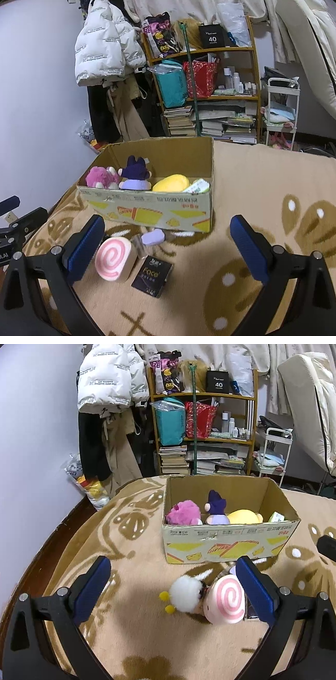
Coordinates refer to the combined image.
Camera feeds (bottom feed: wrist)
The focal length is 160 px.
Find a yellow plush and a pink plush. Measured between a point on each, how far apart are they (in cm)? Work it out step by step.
Yellow plush: pixel (244, 517), depth ~ 31.5 cm
Pink plush: pixel (183, 513), depth ~ 23.8 cm
Offset in the image plane ~ 13.5 cm
Depth offset = 31.5 - 23.8 = 7.7 cm
Distance = sqrt(offset in the image plane**2 + depth offset**2) = sqrt(13.5**2 + 7.7**2) = 15.5 cm
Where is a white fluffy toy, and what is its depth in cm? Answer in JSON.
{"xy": [186, 593], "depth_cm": 21.4}
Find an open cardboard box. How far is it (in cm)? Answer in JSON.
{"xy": [227, 546], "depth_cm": 25.5}
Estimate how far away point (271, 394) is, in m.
0.787
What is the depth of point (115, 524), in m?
0.417
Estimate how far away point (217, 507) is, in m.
0.279
